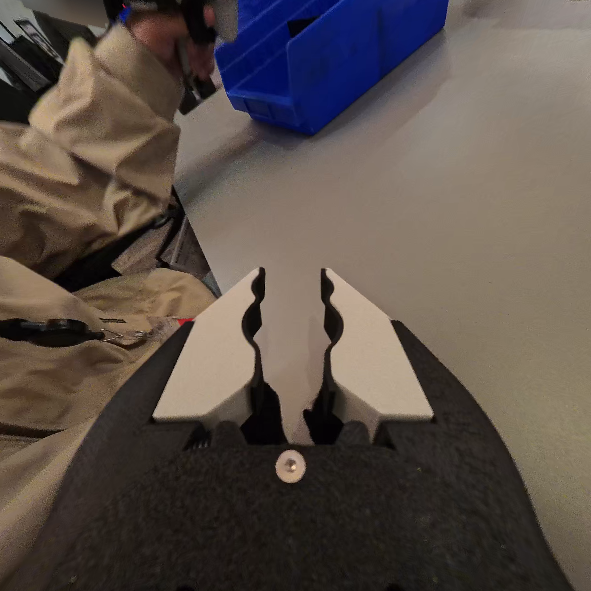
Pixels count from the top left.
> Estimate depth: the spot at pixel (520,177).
approximately 20 cm
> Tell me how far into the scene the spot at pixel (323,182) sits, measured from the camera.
approximately 29 cm
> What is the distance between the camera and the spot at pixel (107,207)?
approximately 35 cm
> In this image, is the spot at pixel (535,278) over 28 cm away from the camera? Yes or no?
no
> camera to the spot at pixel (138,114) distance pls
approximately 32 cm
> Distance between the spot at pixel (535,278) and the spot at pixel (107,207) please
approximately 47 cm
